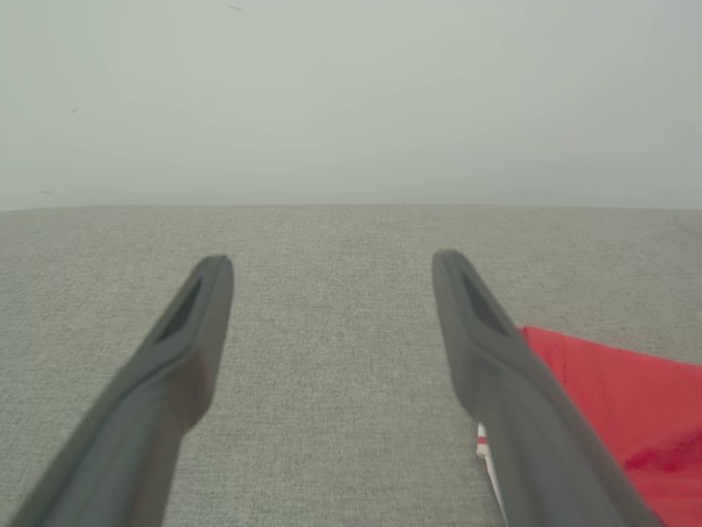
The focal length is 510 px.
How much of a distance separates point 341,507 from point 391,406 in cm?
5.9

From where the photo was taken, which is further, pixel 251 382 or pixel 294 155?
pixel 294 155

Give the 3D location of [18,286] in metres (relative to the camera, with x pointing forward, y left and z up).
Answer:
(0.365, 0.239, -0.016)

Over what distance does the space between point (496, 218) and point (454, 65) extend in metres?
0.23

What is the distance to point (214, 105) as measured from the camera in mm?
607

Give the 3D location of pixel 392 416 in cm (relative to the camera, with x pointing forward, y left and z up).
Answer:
(26.5, -2.1, -7.8)

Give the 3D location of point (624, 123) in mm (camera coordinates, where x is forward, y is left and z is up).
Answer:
(628, -348, 179)

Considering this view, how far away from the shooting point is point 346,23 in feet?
1.83

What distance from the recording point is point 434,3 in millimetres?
548

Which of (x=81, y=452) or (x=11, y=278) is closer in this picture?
(x=81, y=452)

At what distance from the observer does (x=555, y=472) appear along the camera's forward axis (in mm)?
62

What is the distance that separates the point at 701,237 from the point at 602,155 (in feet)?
0.83

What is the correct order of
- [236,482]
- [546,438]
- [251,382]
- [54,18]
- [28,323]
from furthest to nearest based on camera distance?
1. [54,18]
2. [28,323]
3. [251,382]
4. [236,482]
5. [546,438]

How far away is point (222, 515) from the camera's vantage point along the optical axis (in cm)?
22.3

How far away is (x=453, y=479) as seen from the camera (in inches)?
9.36

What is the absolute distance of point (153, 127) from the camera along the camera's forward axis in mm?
621

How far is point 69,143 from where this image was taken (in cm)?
63.4

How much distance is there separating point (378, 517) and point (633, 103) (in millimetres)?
604

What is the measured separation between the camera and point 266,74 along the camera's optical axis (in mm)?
588

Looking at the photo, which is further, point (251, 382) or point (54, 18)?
point (54, 18)

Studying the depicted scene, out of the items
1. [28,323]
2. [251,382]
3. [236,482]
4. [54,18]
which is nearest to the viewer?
[236,482]

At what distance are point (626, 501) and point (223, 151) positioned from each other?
634mm

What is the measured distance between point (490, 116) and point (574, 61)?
4.54 inches
